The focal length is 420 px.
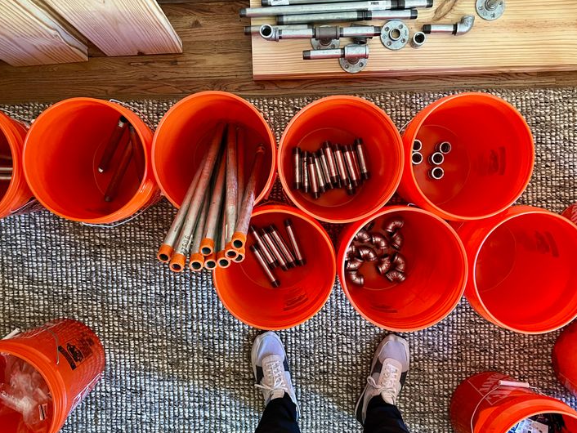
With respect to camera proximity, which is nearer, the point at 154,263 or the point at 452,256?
the point at 452,256

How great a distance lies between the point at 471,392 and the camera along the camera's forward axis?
1300 mm

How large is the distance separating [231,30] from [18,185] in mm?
806

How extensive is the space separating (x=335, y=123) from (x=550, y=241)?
0.72 m

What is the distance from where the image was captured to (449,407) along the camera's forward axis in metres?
1.39

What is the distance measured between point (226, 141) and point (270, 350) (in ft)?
2.19

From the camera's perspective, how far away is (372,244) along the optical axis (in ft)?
4.39

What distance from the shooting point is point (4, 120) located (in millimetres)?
1102

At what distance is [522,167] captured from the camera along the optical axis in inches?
43.9

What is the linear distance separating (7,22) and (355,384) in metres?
1.48

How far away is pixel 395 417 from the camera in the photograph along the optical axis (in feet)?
3.97

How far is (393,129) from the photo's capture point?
107cm

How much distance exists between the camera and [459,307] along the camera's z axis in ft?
4.52

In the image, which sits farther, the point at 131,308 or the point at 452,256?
the point at 131,308

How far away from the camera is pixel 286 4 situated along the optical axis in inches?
50.9

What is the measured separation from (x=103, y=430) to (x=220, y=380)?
0.43 meters

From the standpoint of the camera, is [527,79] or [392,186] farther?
[527,79]

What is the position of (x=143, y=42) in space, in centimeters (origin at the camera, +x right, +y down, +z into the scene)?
(-45, -54, 133)

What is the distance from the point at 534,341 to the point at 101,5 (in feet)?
5.37

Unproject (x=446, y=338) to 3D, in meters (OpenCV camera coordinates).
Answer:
(0.52, 0.40, 1.38)

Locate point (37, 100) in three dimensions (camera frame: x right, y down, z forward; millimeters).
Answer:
(-846, -389, 1428)
